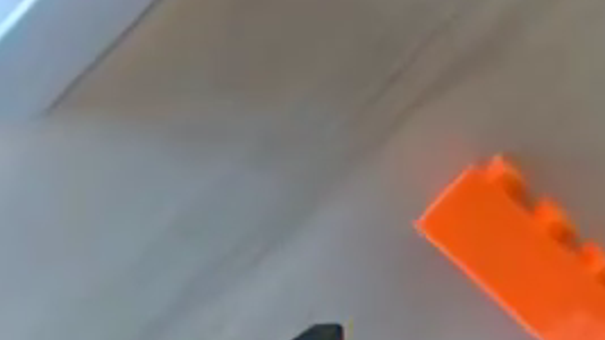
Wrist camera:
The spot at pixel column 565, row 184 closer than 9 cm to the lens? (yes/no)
No
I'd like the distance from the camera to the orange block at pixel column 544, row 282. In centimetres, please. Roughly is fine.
Close to 16 cm.
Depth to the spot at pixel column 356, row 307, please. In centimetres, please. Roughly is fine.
Looks like 20 cm.
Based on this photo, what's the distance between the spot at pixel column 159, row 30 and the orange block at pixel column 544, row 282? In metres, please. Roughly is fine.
That's roughly 0.12 m.
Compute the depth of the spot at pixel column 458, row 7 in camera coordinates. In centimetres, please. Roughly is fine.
The depth is 19 cm.
